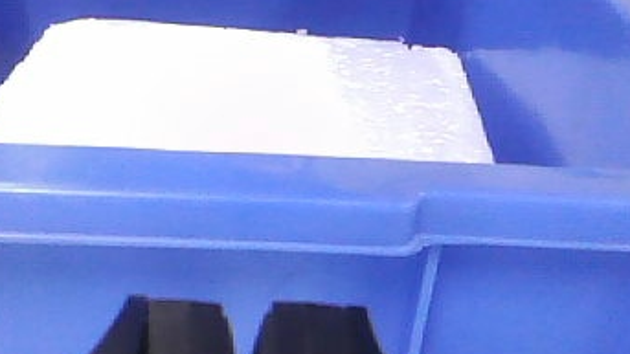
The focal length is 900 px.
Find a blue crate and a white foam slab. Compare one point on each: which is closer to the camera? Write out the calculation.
Blue crate: at (204, 208), depth ≈ 20.8 cm
White foam slab: at (239, 87), depth ≈ 49.2 cm
Compare the depths: 20.8 < 49.2
Closer: blue crate
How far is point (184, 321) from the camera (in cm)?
10.8
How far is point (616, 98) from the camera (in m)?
0.327
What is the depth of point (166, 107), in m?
0.467
